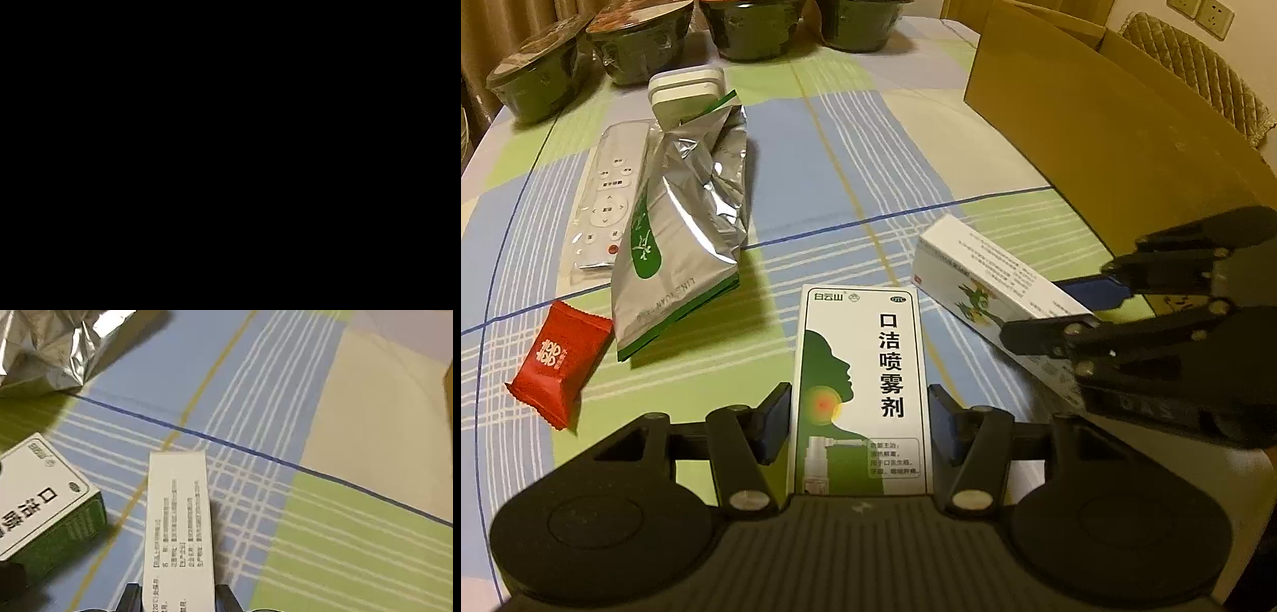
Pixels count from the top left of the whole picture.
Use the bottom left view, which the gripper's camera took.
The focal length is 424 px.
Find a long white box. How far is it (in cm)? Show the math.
Position in the image: (179, 572)
Edges: (143, 581), (214, 581)
Size in the image = 214 - 143 = 71 px
Actual size ~ 2.3 cm
Depth = focal length * actual size / size in the image = 424 * 2.3 / 71 = 13.7 cm
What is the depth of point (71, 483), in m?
0.19
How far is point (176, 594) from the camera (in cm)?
13.5
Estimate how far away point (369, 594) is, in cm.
19.3
